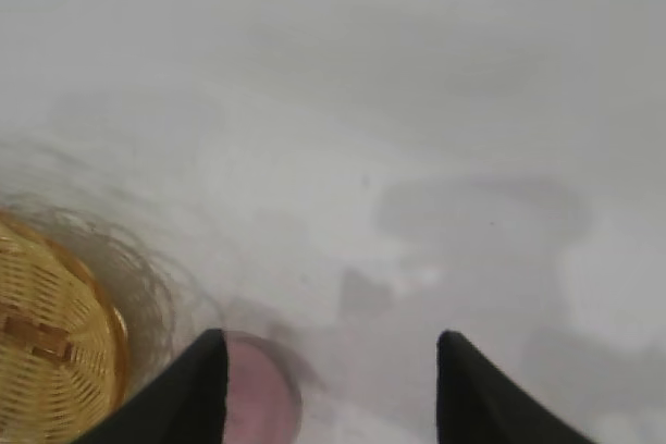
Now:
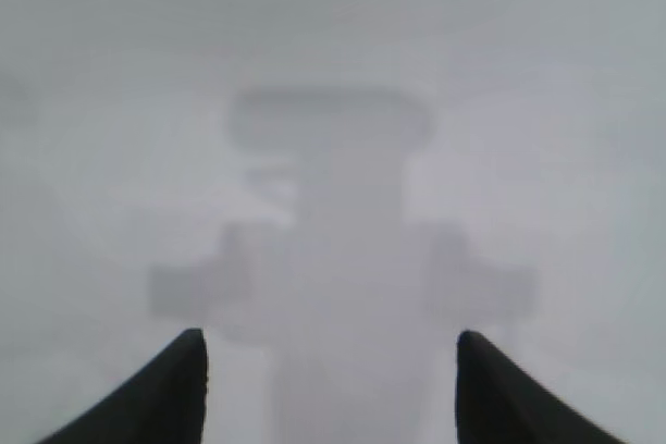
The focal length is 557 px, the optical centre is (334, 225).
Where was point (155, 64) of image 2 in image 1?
[633, 68]
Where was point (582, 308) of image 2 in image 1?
out of view
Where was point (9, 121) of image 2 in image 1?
[469, 98]
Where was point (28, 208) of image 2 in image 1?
[466, 182]
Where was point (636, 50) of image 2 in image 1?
out of view
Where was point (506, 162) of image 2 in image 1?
out of view
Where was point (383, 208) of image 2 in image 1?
out of view
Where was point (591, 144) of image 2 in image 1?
out of view
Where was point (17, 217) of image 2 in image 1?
[453, 188]
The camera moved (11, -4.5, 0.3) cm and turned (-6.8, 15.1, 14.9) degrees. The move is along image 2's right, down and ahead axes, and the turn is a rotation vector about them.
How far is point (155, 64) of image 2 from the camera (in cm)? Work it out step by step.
Same point in image 1: (633, 68)
Lens distortion: small
Without the rotation = (633, 68) rotated by (6.8, -15.1, -14.9) degrees = (420, -39)
Parallax in x = 420 - 155 = 265 px
Pixels from centre = 420 - 334 = 86 px
Depth = (focal length * move right - pixels from centre * move ahead) / parallax = (557 * 11 - 86 * 0.3) / 265 = (6127 - 25.8) / 265 = 6101.2 / 265 = 23.0 cm
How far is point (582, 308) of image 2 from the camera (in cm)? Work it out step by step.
Same point in image 1: out of view, so can't triangulate
Depth: about 25.9 cm
